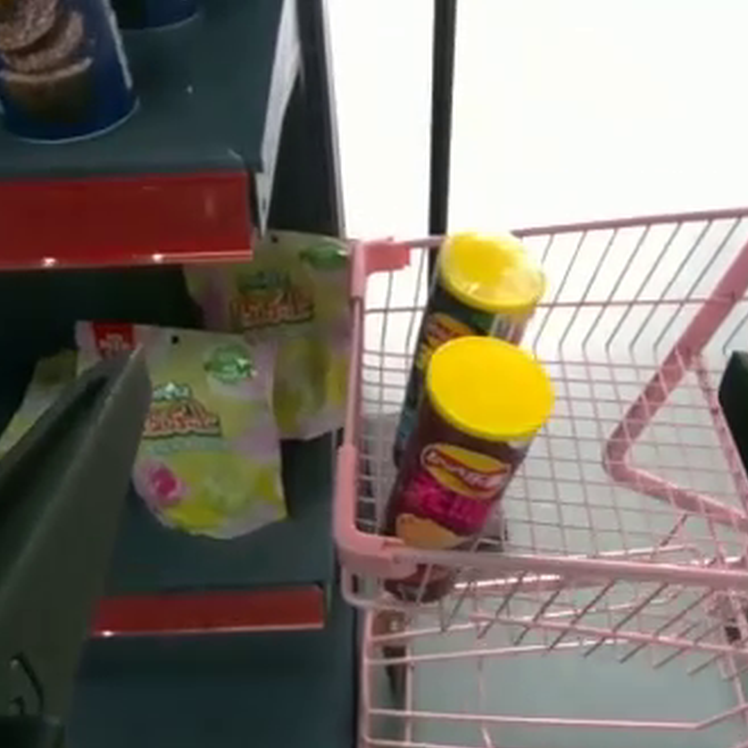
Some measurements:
If you packed items into a bag while scanning the picture left to right, would the can at (42, 35) go in after the yellow lid at (492, 396)? Format: JSON
Answer: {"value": "no"}
To set a block down between the yellow lid at (492, 396) and the can at (42, 35) in the image, which side of the can at (42, 35) should it go on, right or left? Format: JSON
Answer: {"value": "right"}
Reading the picture downward from its upper edge, which comes last, the yellow lid at (492, 396) or the can at (42, 35)? Format: JSON
Answer: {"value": "the yellow lid"}
